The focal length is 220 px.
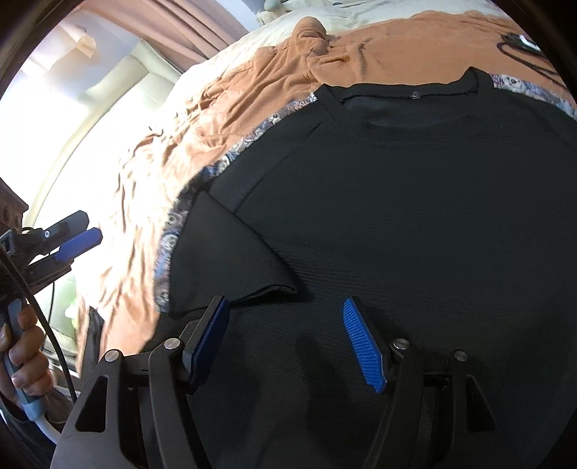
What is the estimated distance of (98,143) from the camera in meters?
0.802

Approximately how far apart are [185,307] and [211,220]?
0.317 feet

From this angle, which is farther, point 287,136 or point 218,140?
point 218,140

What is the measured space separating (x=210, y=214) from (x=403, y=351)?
8.95 inches

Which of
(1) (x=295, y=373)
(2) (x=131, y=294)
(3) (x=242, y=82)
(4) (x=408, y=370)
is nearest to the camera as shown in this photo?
(4) (x=408, y=370)

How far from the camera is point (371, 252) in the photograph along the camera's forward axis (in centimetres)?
14.1

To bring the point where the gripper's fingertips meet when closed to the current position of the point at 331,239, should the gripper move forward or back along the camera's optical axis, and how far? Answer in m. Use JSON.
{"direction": "forward", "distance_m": 0.032}

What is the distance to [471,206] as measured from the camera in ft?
0.364

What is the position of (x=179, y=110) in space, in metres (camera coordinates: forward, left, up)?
(0.600, 0.339, 0.438)

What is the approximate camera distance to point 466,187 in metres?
0.117

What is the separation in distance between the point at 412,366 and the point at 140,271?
1.345ft

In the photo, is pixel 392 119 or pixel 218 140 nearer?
pixel 392 119

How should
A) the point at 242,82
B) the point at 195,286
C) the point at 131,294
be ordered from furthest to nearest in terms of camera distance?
the point at 242,82
the point at 131,294
the point at 195,286

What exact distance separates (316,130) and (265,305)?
0.175 meters

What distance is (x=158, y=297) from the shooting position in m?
0.238

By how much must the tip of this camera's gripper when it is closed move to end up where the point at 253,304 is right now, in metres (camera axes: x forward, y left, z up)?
(0.042, 0.024, -0.009)

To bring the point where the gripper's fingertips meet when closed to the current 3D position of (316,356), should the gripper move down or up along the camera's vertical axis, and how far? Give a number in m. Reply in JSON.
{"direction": "down", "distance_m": 0.033}

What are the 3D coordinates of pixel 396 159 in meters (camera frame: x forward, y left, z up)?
(0.157, -0.091, 0.068)

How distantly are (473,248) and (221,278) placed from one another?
0.193 metres

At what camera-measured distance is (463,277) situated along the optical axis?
101mm

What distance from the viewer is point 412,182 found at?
14.3 cm

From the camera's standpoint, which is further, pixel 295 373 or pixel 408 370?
pixel 295 373

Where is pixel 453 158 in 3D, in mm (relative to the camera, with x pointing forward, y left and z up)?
(129, -130, 66)

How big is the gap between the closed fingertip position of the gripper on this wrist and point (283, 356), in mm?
39

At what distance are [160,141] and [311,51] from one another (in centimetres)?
53.2

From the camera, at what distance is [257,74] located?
0.414 meters

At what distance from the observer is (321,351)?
0.425 ft
